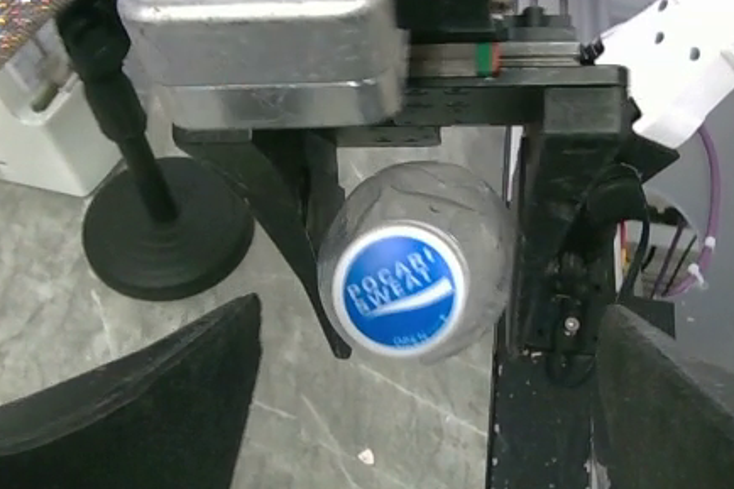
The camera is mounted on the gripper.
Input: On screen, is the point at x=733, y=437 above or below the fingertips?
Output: Below.
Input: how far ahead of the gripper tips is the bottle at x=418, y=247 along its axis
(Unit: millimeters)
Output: Roughly 7 mm.
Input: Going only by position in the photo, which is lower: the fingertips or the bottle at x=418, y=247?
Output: The fingertips.
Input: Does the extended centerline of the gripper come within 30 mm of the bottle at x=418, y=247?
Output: Yes
